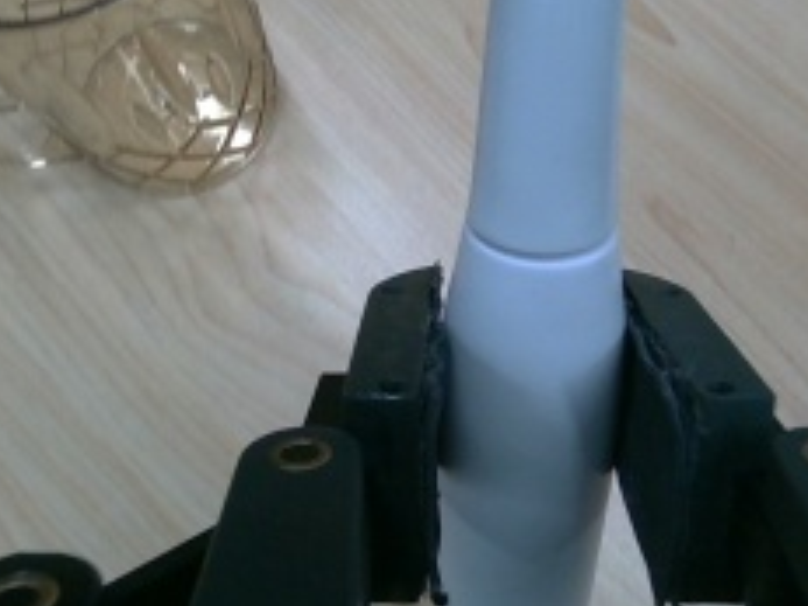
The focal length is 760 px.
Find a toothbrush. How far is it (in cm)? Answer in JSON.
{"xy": [536, 320], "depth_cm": 8.3}
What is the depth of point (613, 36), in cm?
7.4
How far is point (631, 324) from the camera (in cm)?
9.1
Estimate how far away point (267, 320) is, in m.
0.24
